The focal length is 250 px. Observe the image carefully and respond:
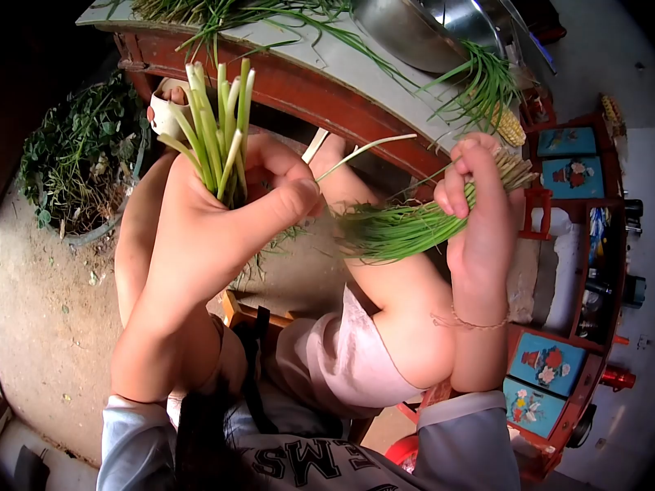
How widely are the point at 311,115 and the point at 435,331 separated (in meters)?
0.342

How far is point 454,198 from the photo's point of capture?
0.530 ft

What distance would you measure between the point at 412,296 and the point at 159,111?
523 millimetres

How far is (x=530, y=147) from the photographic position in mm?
1842

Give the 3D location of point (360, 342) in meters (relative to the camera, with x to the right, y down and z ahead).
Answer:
(0.043, 0.125, 0.308)

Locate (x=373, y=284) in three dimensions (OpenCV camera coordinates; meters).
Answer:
(0.066, 0.055, 0.352)

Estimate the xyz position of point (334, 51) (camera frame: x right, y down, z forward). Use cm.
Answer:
(1.0, -29.0, 29.4)

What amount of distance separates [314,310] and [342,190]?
543mm

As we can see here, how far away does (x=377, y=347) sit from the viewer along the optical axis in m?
0.294

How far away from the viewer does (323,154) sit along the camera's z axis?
48.3 centimetres

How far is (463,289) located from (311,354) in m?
0.251

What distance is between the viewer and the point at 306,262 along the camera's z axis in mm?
835

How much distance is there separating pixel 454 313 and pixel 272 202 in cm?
19.3

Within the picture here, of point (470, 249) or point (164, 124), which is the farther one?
point (164, 124)

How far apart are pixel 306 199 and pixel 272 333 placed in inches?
19.01

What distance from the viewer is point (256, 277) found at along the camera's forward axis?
2.542 feet

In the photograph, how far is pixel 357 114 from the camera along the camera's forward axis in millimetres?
321

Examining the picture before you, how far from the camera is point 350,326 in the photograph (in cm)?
32.2

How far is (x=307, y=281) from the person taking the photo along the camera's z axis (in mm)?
837
